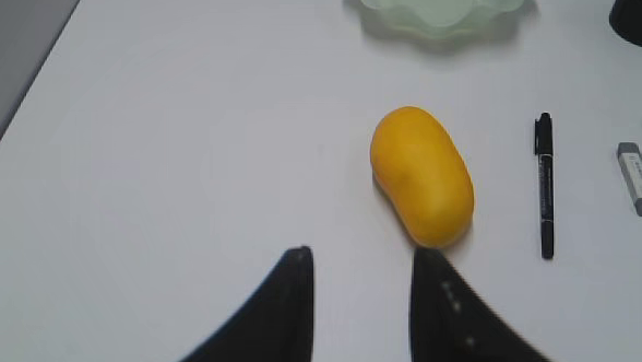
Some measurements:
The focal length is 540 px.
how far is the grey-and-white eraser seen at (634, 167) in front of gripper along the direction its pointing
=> 300 millimeters or so.
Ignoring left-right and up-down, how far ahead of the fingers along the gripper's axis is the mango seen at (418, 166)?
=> 248 millimeters in the pointing direction.
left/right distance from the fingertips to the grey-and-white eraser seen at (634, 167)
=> From here, 224 millimeters right.
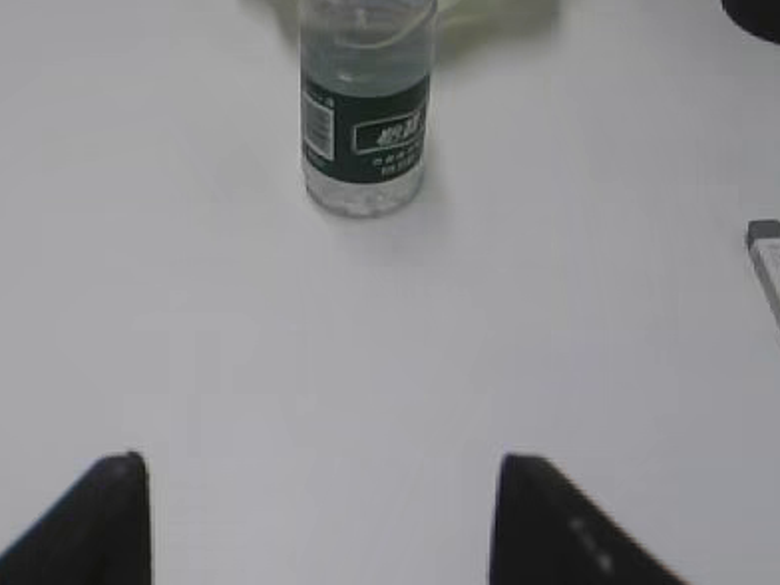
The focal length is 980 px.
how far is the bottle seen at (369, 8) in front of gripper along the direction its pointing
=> 305 millimeters or so.
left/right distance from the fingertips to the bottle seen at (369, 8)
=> From here, 24 millimeters right.
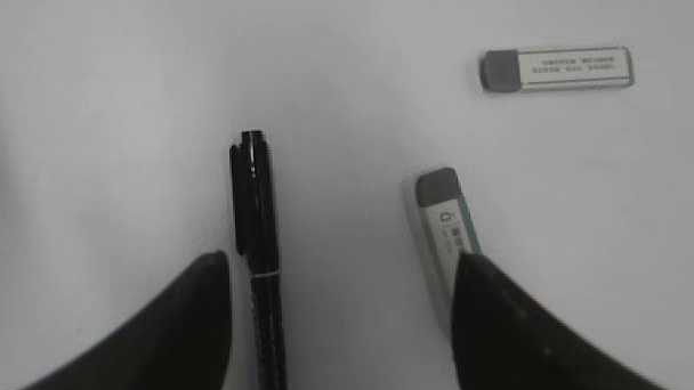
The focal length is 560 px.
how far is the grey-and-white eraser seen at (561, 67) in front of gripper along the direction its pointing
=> 108 millimeters or so.
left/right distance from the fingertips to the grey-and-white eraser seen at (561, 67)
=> From here, 83 millimeters right.
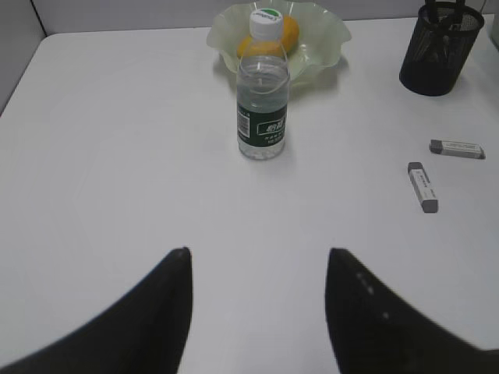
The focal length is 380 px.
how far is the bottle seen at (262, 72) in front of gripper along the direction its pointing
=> 307 millimeters or so.
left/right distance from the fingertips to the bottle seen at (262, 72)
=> From here, 8 millimeters right.
